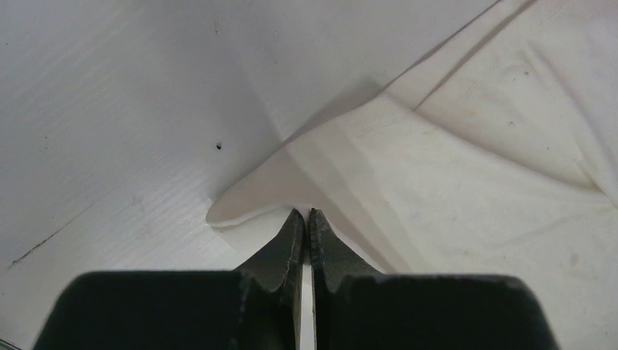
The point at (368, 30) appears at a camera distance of 18.6 cm.
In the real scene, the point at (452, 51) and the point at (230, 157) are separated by 15.6 cm, point to point.
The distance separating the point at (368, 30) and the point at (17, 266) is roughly 24.1 cm.
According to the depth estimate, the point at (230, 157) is 19.0 cm from the camera.
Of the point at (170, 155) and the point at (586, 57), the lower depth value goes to the point at (170, 155).
